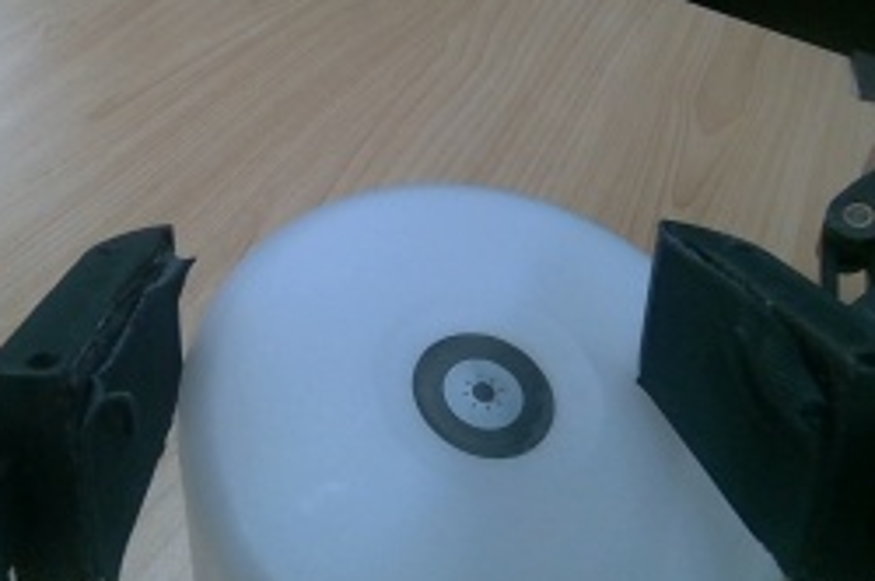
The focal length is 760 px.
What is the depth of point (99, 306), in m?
0.078
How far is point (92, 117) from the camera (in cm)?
31.1
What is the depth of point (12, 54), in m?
0.334
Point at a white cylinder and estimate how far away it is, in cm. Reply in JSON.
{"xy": [449, 488], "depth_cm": 8.2}
